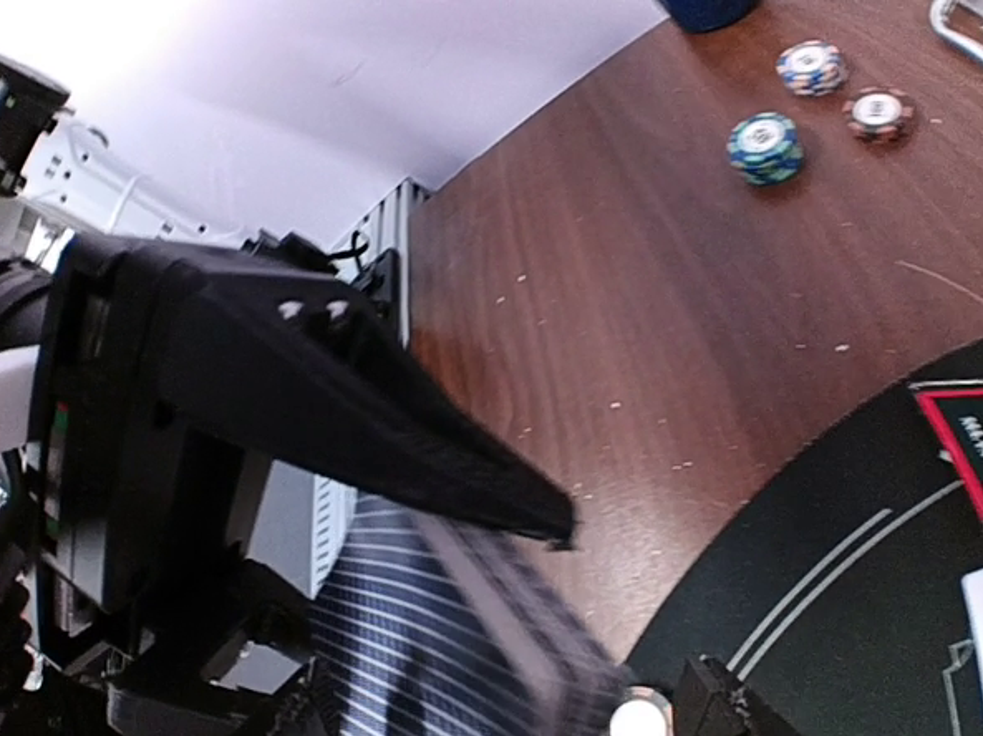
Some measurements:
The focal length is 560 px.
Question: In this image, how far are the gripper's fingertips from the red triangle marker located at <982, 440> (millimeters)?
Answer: 205 millimeters

